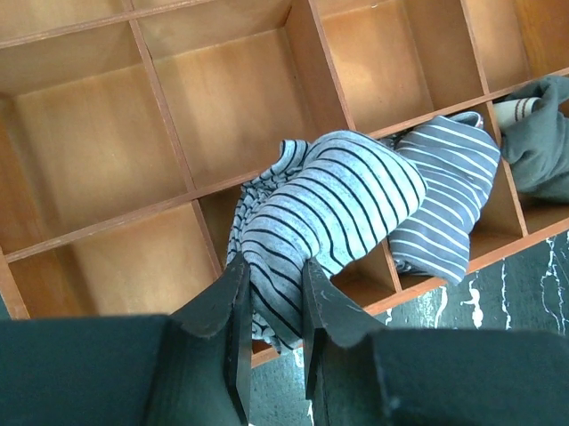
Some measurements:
distance from camera to the spot at (91, 303)? I need it in meters.
Answer:
around 0.191 metres
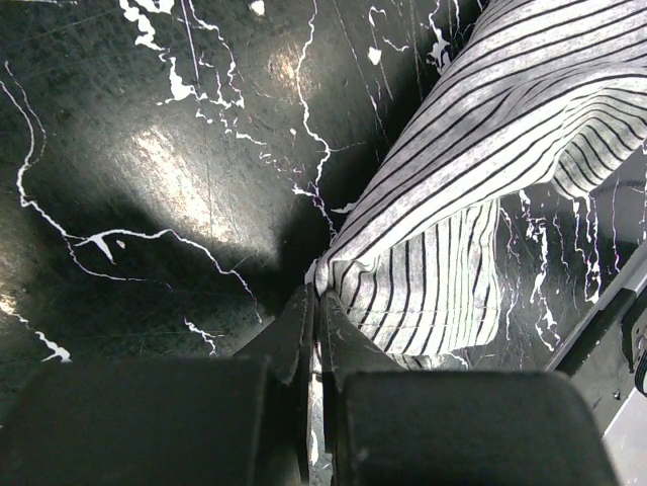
distance from camera to the spot at (350, 73)? I need it in meters.
Answer:
around 0.148 metres
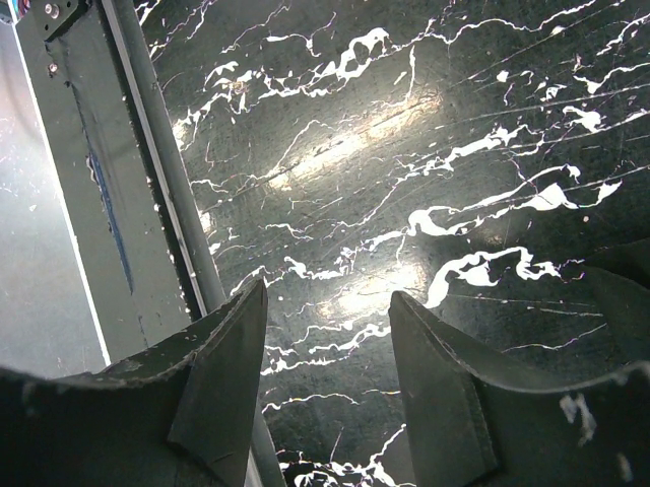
distance from camera to the spot at (600, 231)? I need it in meters.
Answer:
around 0.224 metres
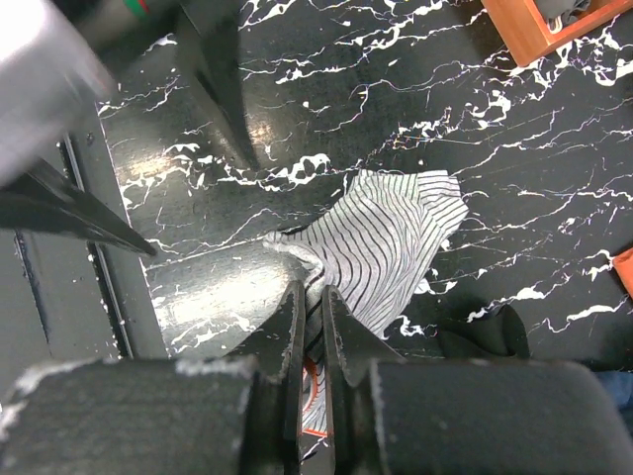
distance from camera to the spot at (112, 282)? I need it in meters.
Answer:
around 0.375 metres
